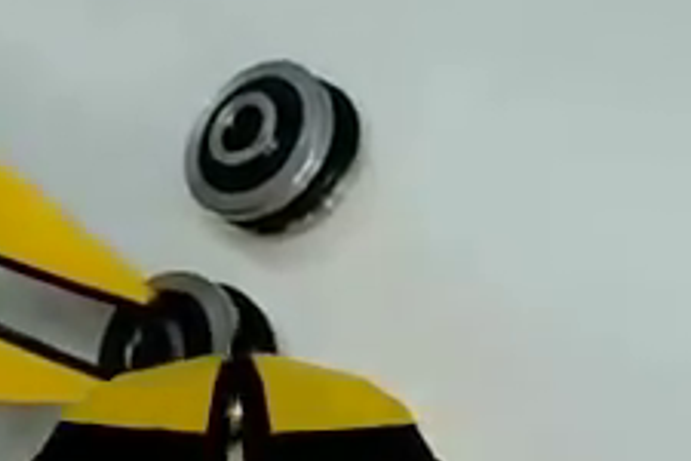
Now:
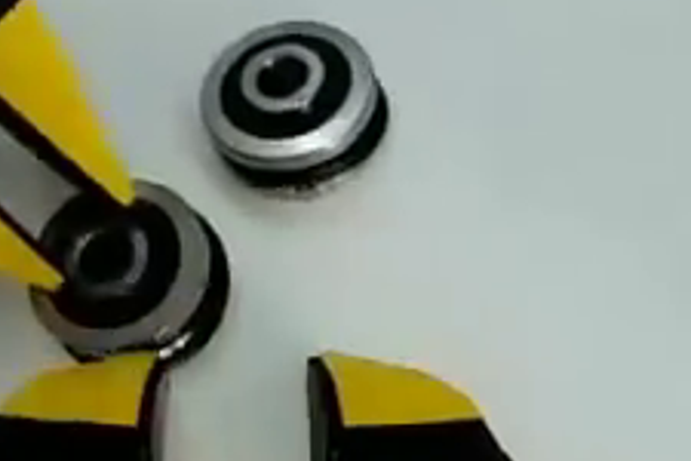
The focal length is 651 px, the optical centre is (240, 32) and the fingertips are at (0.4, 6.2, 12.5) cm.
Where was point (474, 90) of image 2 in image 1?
[427, 57]
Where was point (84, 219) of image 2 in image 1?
[126, 330]
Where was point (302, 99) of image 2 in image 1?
[265, 140]
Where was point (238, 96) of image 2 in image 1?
[212, 163]
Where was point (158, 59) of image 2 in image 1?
[151, 160]
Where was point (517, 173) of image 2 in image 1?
[492, 115]
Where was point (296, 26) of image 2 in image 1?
[245, 75]
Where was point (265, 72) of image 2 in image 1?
[228, 130]
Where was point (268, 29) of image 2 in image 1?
[224, 89]
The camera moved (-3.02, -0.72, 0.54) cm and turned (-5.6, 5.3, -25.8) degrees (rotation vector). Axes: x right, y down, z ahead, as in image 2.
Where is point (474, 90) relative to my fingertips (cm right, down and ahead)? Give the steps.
Same point in image 1: (427, 57)
Lens distortion: small
Corrected for the turn = (427, 57) rotated by (5.6, -5.3, 25.8) degrees = (350, 59)
Disparity in x = 350 - 474 = -124 px
Pixels from centre = 350 - 240 = 110 px
Depth = (focal length * move right - pixels from centre * move ahead) / disparity = (651 * (-3.02) - 110 * 0.54) / (-124) = (-1966.02 - 59.4) / (-124) = -2025.42 / (-124) = 16.3 cm
Right of the camera ~ 6.2 cm
Down from the camera ~ 1.5 cm
From the fingertips = (right, down, depth) - fingertips = (6.2, 1.5, 16.3) - (0.4, 6.2, 12.5) = (5.8, -4.7, 3.8) cm
Is that point where the fingertips would close? no
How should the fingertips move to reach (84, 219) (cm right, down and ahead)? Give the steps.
Same point in image 1: (126, 330)
Lens distortion: too large to triangulate
Depth by eye ~ 13.7 cm
Right of the camera ~ -3.4 cm
Down from the camera ~ 4.1 cm
From the fingertips = (right, down, depth) - fingertips = (-3.4, 4.1, 13.7) - (0.4, 6.2, 12.5) = (-3.8, -2.1, 1.2) cm
Is that point where the fingertips would close? no
